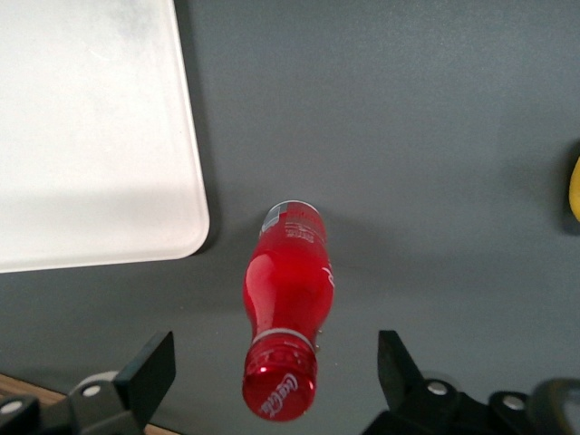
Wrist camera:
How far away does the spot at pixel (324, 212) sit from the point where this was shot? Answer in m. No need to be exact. 0.29 metres
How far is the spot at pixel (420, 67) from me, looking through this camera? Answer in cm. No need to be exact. 26 centimetres
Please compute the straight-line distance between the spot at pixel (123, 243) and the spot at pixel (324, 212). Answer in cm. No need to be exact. 17 centimetres
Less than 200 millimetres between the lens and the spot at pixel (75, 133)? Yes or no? No
